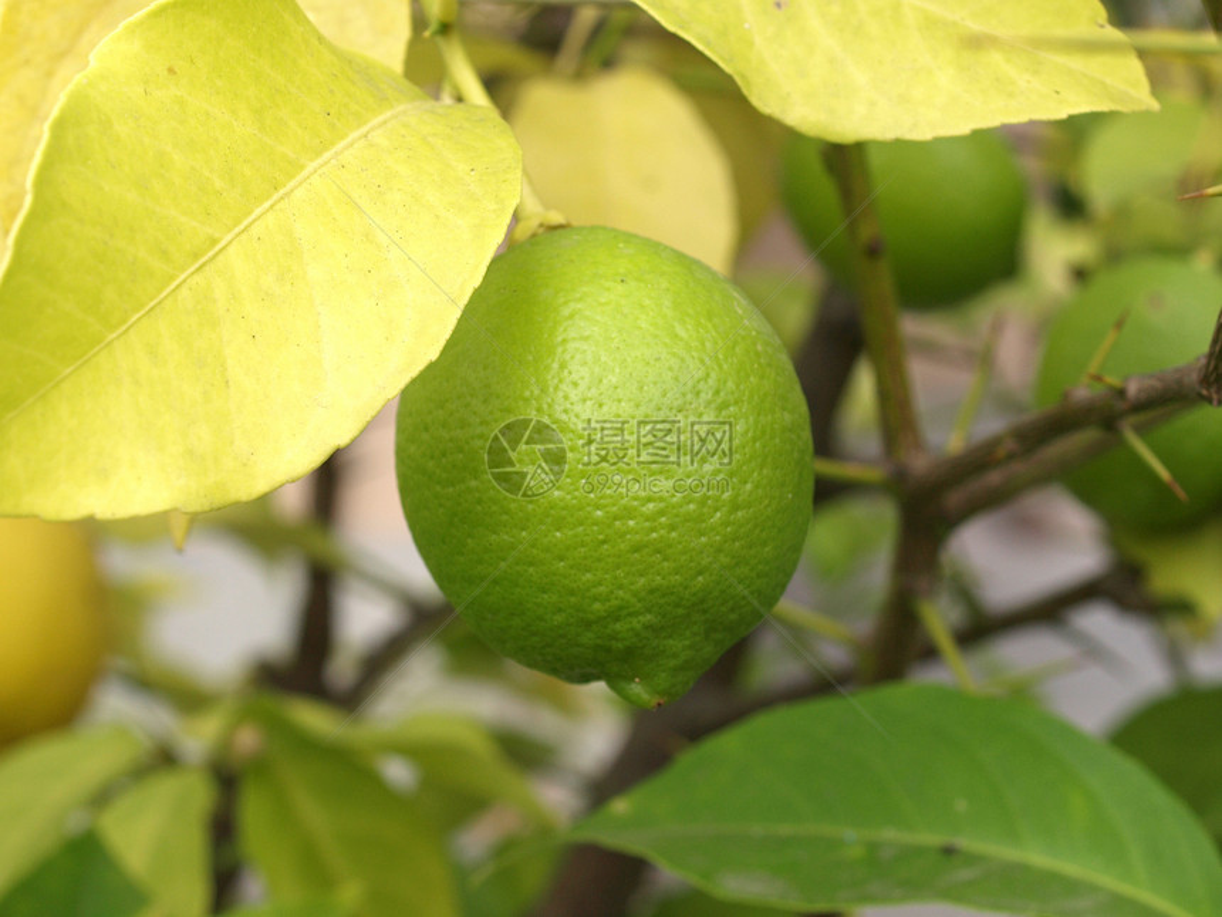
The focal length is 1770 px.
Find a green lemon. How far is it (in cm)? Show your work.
Location: (610, 462)
Endpoints: (571, 232), (644, 701)
Span in the image = sqrt((644 - 571)**2 + (701 - 232)**2) = 475 px
Physical span ~ 6.9 cm
Distance from the camera = focal length * physical span / span in the image = 1770 * 6.9 / 475 = 25.7 cm
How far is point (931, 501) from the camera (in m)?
0.32
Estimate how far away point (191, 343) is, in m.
0.24
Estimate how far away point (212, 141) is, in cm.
24.3
